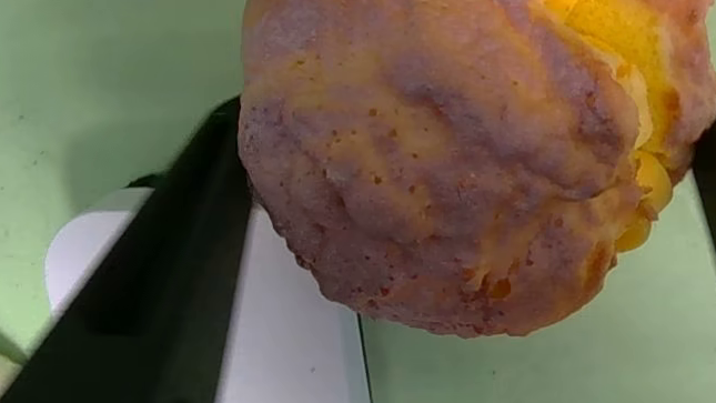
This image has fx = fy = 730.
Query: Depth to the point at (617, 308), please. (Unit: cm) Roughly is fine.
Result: Maybe 16 centimeters.
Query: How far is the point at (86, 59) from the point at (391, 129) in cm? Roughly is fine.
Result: That's roughly 9 centimeters.
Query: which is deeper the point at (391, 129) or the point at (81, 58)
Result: I think the point at (81, 58).
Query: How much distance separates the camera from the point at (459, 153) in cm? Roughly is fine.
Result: Looks like 9 centimeters.
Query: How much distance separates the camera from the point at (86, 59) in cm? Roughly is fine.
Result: The point at (86, 59) sits about 16 centimeters away.
